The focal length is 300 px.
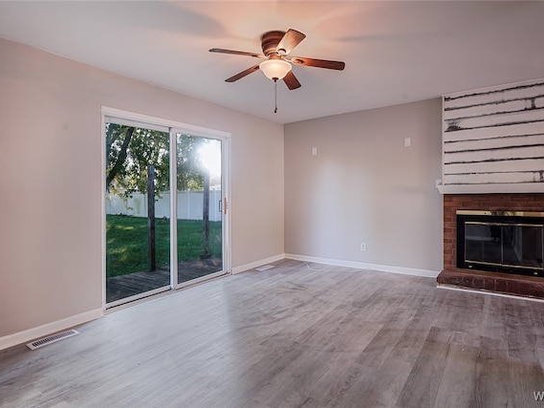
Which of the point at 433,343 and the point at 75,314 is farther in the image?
the point at 75,314

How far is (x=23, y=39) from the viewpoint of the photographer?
267cm

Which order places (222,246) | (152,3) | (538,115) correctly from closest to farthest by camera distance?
(152,3)
(538,115)
(222,246)

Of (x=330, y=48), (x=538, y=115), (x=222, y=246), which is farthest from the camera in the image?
(x=222, y=246)

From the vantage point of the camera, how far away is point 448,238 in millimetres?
4141

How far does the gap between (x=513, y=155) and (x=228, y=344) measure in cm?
395

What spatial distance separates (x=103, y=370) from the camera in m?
2.24

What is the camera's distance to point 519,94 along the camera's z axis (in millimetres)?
3585

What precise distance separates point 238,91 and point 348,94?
4.82ft

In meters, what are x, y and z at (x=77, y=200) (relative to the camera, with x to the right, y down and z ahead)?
(-1.92, -0.04, 3.10)

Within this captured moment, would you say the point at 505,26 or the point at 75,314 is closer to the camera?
the point at 505,26

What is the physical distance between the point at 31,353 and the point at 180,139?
2730mm

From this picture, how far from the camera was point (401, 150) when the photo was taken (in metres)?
4.59

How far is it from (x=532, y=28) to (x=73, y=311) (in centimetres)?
482

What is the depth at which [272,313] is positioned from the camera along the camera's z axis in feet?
10.5

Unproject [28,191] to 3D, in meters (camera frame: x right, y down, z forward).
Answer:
(-2.14, -0.11, 2.78)

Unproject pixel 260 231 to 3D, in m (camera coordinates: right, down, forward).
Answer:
(-0.19, 0.49, 5.38)

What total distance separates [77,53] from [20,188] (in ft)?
4.40

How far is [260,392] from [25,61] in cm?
332

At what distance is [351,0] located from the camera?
2091 millimetres

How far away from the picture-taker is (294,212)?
5.79 m

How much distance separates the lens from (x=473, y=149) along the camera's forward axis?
388 cm

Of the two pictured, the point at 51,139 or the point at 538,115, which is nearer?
the point at 51,139
